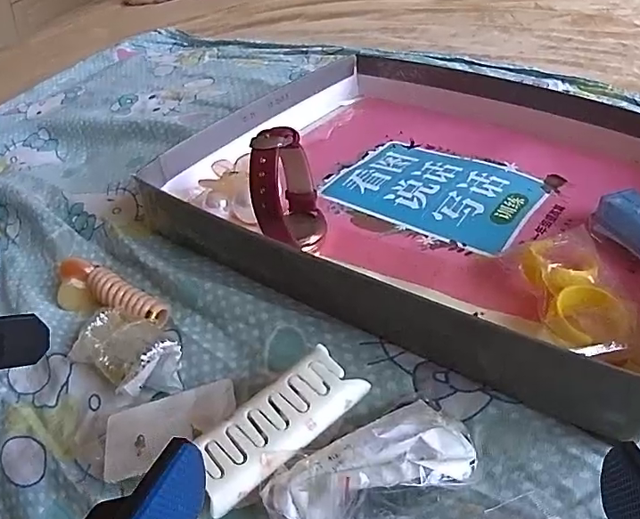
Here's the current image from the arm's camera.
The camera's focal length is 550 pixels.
From where this photo was taken, how far away is the point at (499, 213)? Reply in plain English.
Somewhere near 11.5 inches.
Depth-wise, which is further back, the point at (299, 42) or the point at (317, 337)? Reply in plain English.
It would be the point at (299, 42).
Compute the depth of the point at (143, 501) in camera coordinates. Reply in plain English.
It's 3.6 inches away.
Tell me how far into the scene the point at (395, 314) sits, measured from the camera. Reply in plain English.
Maybe 8.7 inches.
Need to know the nearer one: the point at (71, 425) or the point at (390, 226). Reply in plain English.
The point at (71, 425) is nearer the lens.
